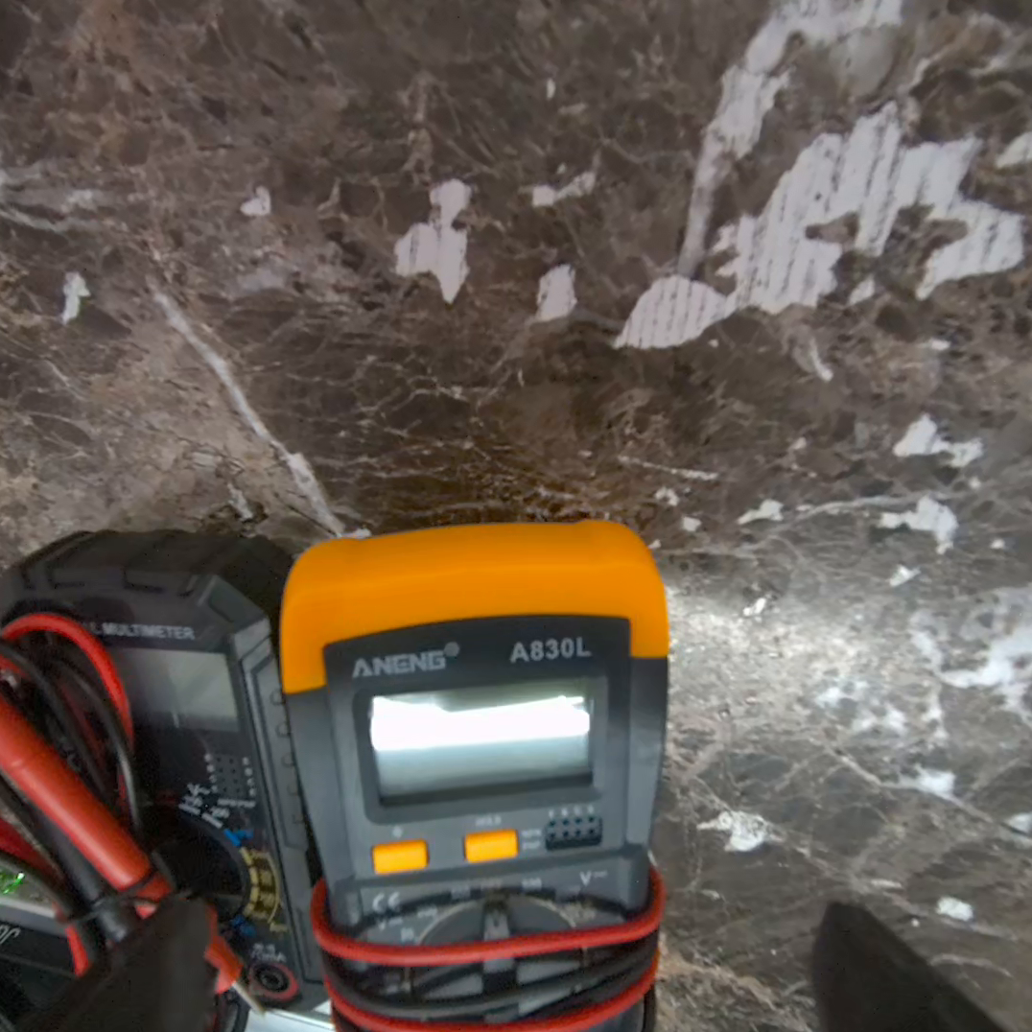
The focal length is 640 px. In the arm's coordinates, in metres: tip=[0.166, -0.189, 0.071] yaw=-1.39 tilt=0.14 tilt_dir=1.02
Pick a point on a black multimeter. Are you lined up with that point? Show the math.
Black multimeter: pixel (173, 597)
Where the gripper would land: (522, 807)
Offset right in the picture ≈ -0.068 m
Offset up in the picture ≈ 0.032 m
Picture right, in the arm's axes = (cos(yaw), sin(yaw)) = (cos(-1.39), sin(-1.39)) = (0.180, -0.984)
Picture up, in the arm's axes = (-sin(yaw), cos(yaw)) = (0.984, 0.180)
Move = offset right · picture right + offset up · picture up = -0.068 · (0.180, -0.984) + 0.032 · (0.984, 0.180) = (0.019, 0.073) m
New position = tip + move = (0.166, -0.189) + (0.019, 0.073) = (0.185, -0.116) m
Length of the move = √(0.019² + 0.073²) = 0.075 m
Lined up (within 0.02 m)? 0.075 ≥ 0.02, so no
